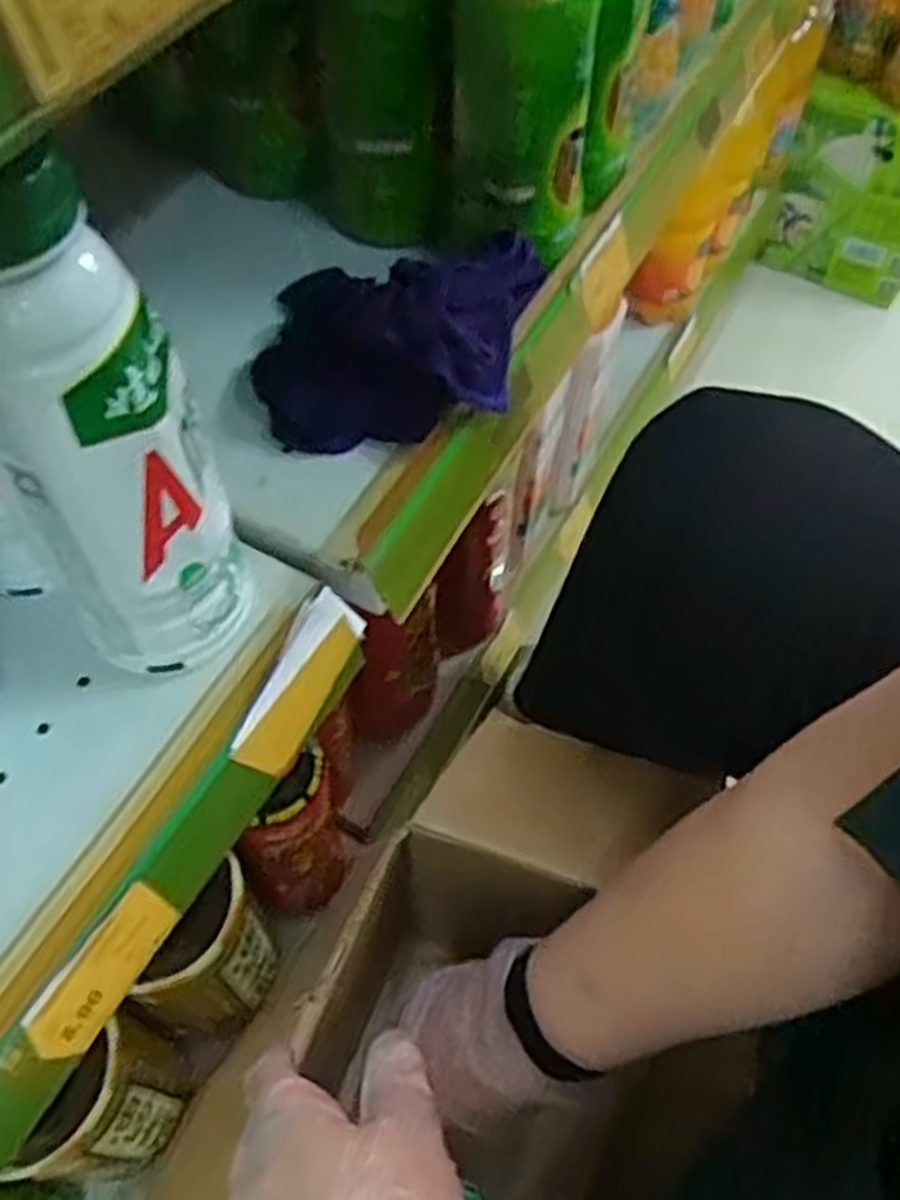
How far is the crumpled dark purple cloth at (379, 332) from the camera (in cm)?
43.0
